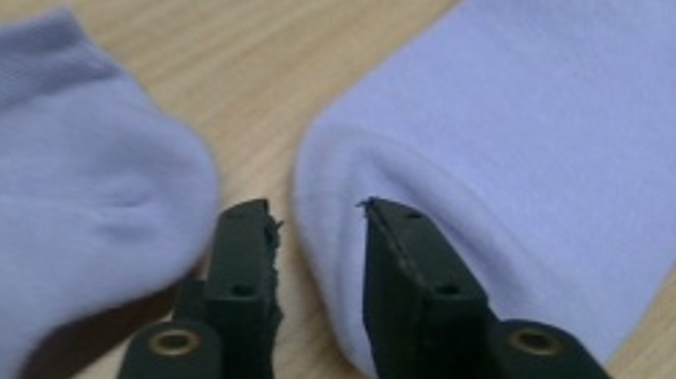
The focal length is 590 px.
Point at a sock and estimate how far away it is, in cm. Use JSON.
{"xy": [568, 118], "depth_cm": 13.8}
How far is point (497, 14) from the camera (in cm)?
15.4
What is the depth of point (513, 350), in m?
0.067
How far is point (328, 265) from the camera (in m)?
0.108
